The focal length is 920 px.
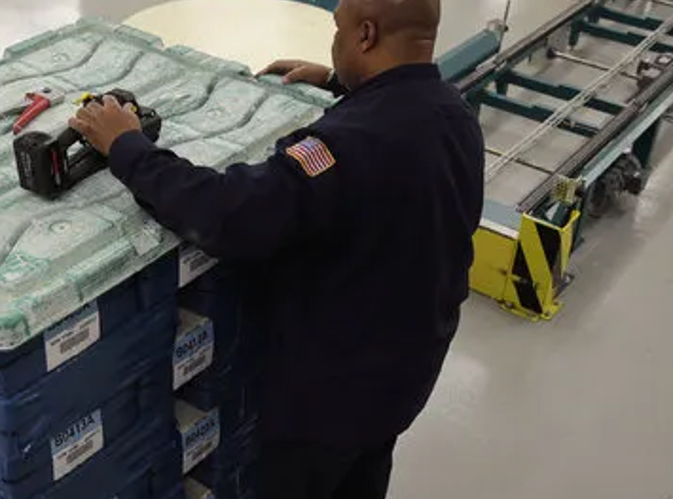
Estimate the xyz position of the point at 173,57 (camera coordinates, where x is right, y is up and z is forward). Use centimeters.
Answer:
(-49, 58, 279)

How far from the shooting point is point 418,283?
6.86 feet

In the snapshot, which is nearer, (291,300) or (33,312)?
(33,312)

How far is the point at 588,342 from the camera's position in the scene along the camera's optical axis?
421cm

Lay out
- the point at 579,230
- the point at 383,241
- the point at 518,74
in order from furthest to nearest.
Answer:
the point at 518,74 → the point at 579,230 → the point at 383,241

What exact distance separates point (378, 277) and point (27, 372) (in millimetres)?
781

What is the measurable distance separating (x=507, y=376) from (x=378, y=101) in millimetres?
2252

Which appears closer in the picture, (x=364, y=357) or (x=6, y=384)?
(x=6, y=384)

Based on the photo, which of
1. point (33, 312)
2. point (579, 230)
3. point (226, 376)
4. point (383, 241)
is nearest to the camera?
point (33, 312)

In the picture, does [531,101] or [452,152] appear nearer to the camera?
[452,152]

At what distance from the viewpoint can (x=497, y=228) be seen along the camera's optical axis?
4.33 m

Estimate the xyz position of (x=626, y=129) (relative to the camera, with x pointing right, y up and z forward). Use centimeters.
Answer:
(154, 63, 510)

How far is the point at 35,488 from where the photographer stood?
6.27 feet

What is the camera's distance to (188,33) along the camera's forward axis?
4.78 metres

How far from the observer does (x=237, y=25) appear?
16.2ft

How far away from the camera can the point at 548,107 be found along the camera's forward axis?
20.2 feet

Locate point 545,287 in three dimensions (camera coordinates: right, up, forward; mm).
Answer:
(938, -176, 4233)

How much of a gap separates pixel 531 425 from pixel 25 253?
8.00 ft

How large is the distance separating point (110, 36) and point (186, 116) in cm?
61

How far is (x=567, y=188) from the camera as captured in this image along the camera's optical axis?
431 cm

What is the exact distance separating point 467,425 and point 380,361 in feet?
5.34

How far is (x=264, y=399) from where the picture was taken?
2.29 metres

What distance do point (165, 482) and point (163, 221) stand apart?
83cm
